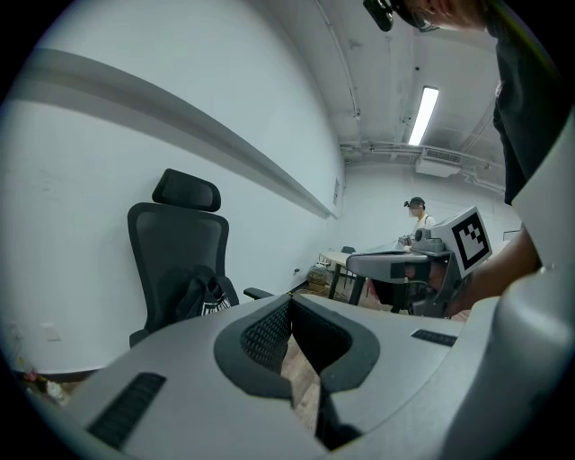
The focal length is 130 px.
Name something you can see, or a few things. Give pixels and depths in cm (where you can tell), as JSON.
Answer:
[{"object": "chair", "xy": [176, 247], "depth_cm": 50.6}, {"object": "person", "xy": [416, 216]}]

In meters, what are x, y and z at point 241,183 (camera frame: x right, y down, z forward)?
(-0.325, -0.321, 0.886)

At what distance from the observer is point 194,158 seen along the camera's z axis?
0.580 meters

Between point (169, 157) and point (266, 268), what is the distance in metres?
1.130

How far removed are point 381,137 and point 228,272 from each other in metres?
3.502

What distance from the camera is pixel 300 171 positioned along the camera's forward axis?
4.185ft

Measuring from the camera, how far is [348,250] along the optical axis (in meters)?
2.815

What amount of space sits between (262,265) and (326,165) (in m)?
1.772

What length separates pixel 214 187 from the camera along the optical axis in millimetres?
670

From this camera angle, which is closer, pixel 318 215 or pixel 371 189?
pixel 318 215

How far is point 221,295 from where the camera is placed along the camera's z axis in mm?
483

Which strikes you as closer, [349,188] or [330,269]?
[330,269]

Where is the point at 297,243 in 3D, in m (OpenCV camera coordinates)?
(0.130, 0.189, 1.794)

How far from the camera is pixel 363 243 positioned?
3086mm

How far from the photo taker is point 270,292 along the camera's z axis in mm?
1405

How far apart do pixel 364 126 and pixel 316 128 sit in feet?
4.552

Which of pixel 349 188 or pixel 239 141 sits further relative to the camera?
pixel 349 188

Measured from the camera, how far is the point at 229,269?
89.4 centimetres
